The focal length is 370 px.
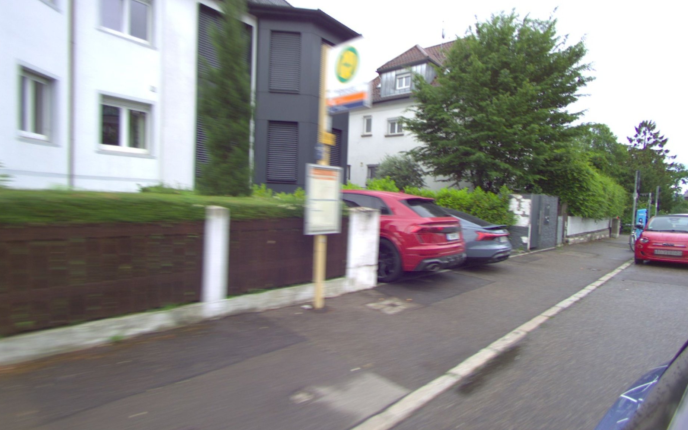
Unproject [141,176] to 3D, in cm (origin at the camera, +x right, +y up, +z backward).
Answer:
(-593, 109, -1068)

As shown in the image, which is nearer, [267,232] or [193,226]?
[193,226]

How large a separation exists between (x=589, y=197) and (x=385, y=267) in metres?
13.2

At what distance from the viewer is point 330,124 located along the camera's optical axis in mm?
4911

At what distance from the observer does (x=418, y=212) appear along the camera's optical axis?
6.71 meters

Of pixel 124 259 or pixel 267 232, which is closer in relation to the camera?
pixel 124 259

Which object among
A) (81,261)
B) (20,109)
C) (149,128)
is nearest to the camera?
(81,261)

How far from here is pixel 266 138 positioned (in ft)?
43.3

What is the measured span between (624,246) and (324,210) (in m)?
16.9

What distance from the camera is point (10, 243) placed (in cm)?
309

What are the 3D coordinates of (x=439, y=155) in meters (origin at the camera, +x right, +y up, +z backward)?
(4.23, 2.55, -16.53)

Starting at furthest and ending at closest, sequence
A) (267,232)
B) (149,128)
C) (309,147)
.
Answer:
(309,147) > (149,128) > (267,232)

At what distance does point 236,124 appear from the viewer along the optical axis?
5.64 metres

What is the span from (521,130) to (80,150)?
14585 mm

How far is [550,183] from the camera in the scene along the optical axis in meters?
16.6

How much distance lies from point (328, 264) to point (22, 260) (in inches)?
145

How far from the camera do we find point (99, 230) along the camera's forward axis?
11.1ft

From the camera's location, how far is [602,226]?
20599mm

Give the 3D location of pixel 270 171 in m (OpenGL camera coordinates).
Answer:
(-2.68, 1.54, -13.39)

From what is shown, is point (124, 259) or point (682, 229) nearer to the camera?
point (124, 259)

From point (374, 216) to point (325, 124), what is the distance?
1.90m

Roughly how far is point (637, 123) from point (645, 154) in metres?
5.19

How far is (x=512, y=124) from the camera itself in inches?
576
